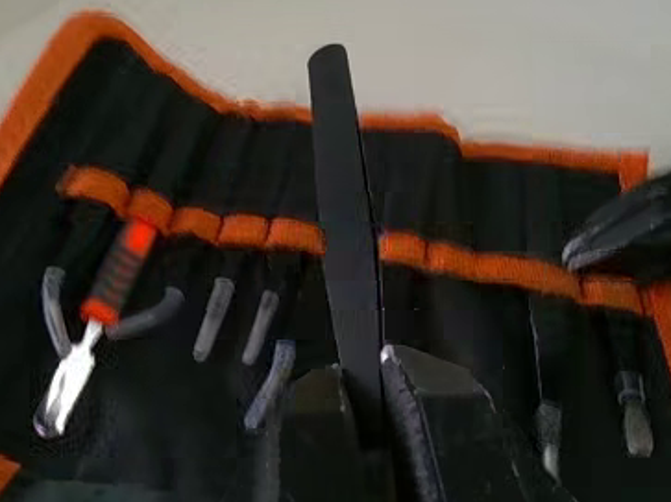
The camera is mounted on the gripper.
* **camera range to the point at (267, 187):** 222 mm
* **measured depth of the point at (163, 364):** 179 mm
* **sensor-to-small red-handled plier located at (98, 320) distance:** 182 mm
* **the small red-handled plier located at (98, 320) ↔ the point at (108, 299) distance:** 7 mm
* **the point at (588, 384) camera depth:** 188 mm
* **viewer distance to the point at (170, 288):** 193 mm
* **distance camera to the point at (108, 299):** 186 mm
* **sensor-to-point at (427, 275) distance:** 205 mm
